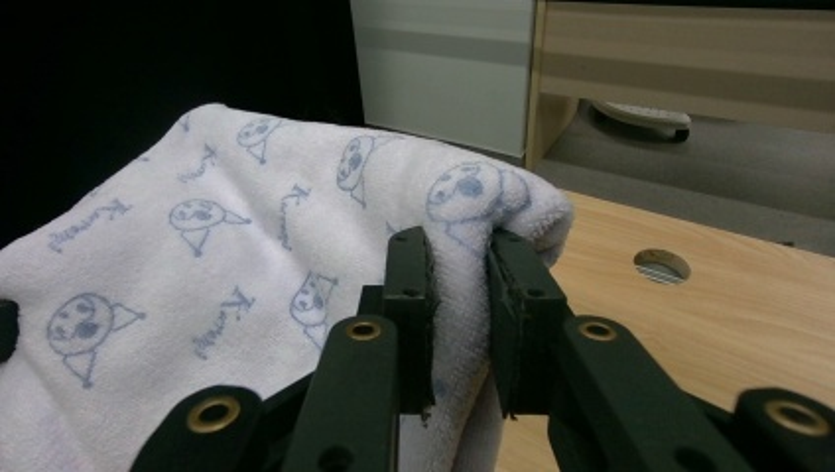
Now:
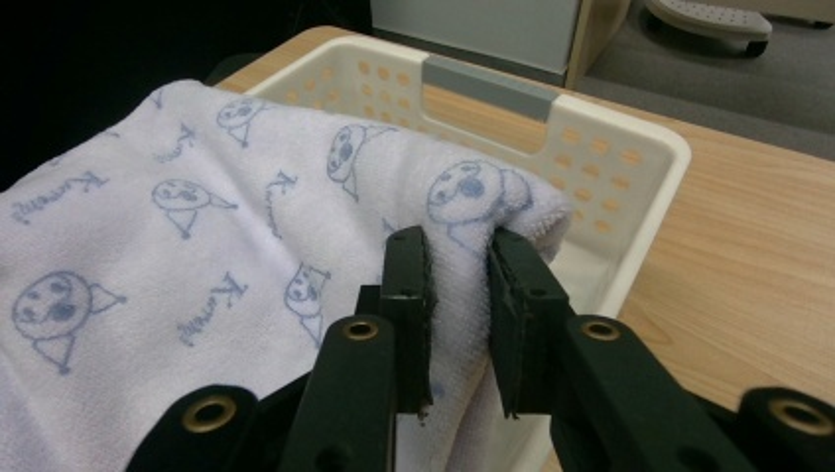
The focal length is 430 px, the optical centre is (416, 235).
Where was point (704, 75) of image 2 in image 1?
[640, 156]
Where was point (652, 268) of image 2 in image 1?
hidden
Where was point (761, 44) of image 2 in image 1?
[685, 131]
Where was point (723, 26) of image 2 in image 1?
[652, 118]
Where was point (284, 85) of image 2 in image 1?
hidden
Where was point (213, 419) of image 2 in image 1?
on the gripper
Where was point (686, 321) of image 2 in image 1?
hidden
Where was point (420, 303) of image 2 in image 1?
on the gripper
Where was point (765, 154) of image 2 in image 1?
[569, 196]
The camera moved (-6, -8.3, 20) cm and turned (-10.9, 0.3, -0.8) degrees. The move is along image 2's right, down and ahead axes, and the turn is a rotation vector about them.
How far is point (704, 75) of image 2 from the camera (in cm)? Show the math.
In image 1: (640, 156)
Lens distortion: small
With the camera's turn undone = (640, 156) rotated by (10.9, -0.3, 0.8) degrees = (651, 71)
Disparity in x = 651 - 704 = -53 px
Pixels from centre = 651 - 416 = 235 px
Depth = (focal length · move right - pixels from centre · move ahead) / disparity = (430 · (-6) - 235 · 20) / (-53) = (-2580 - 4700) / (-53) = -7280 / (-53) = 137.4 cm
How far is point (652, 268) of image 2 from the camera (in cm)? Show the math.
In image 1: hidden, so can't triangulate
Estimated depth ≈ 23.9 cm
